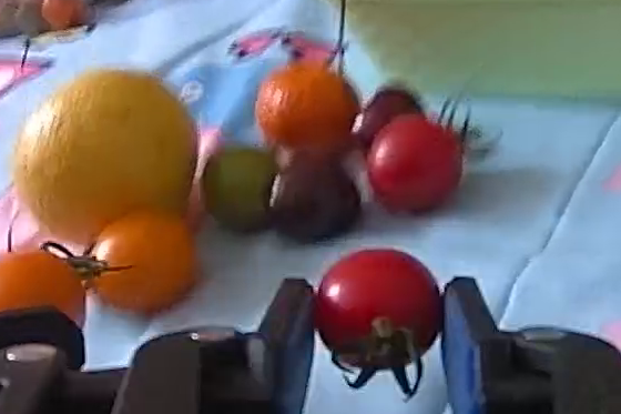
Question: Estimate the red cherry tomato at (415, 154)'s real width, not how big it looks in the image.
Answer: Approx. 30 mm

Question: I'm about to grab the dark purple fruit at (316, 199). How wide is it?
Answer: Approx. 27 mm

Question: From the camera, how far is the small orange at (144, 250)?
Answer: Approx. 238 mm

